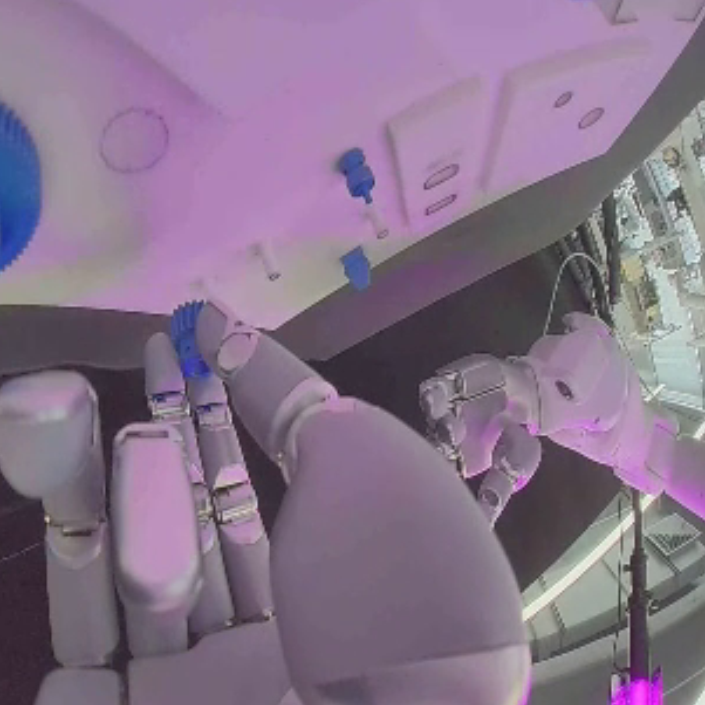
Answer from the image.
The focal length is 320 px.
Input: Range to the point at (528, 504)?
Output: 1128 mm
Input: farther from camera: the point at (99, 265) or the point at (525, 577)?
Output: the point at (525, 577)
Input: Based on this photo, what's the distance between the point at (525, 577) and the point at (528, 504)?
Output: 287 mm
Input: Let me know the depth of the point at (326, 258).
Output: 252 mm
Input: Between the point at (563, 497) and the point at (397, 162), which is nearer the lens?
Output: the point at (397, 162)
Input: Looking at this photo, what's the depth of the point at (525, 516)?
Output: 1128 mm
